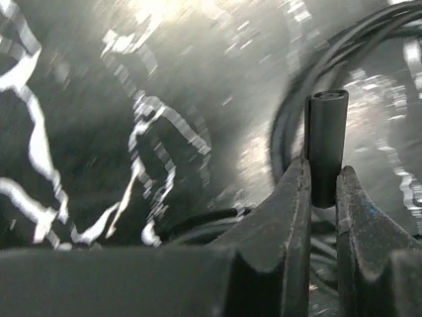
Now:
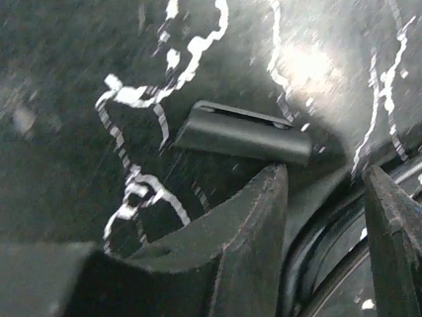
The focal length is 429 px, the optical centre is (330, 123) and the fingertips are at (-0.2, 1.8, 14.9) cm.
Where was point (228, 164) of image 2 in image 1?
[202, 80]
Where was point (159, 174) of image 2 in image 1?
[158, 94]
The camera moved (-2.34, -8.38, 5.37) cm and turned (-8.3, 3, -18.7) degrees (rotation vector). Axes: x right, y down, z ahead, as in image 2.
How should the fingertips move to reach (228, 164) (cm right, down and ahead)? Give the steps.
Match in image 1: (202, 80)
Lens distortion: small
Corrected for the turn = (202, 80) rotated by (8.3, -3, 18.7) degrees = (205, -29)
Disparity in y = -29 − 164 = -193 px
Pixels from centre = -29 − 123 = -152 px
Depth = (focal length × move down − pixels from centre × move ahead) / disparity = (429 × (-8.38) − (-152) × 5.37) / (-193) = (-3595.02 − (-816.24)) / (-193) = -2778.78 / (-193) = 14.4 cm
Right of the camera = (x − centre x) × depth / focal length = (228 − 330) × 14.4 / 429 = -3.4 cm
Down from the camera = (y − centre y) × depth / focal length = (164 − 123) × 14.4 / 429 = 1.4 cm
From the fingertips = (right, down, depth) − fingertips = (-3.4, 1.4, 14.4) − (-0.2, 1.8, 14.9) = (-3.2, -0.4, -0.5) cm
Between the fingers? maybe
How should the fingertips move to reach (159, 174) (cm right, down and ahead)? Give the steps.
Match in image 1: (158, 94)
Lens distortion: small
Corrected for the turn = (158, 94) rotated by (8.3, -3, 18.7) degrees = (156, -31)
Disparity in y = -31 − 174 = -205 px
Pixels from centre = -31 − 123 = -154 px
Depth = (focal length × move down − pixels from centre × move ahead) / disparity = (429 × (-8.38) − (-154) × 5.37) / (-205) = (-3595.02 − (-826.98)) / (-205) = -2768.04 / (-205) = 13.5 cm
Right of the camera = (x − centre x) × depth / focal length = (159 − 330) × 13.5 / 429 = -5.4 cm
Down from the camera = (y − centre y) × depth / focal length = (174 − 123) × 13.5 / 429 = 1.6 cm
From the fingertips = (right, down, depth) − fingertips = (-5.4, 1.6, 13.5) − (-0.2, 1.8, 14.9) = (-5.2, -0.2, -1.4) cm
Between the fingers? no
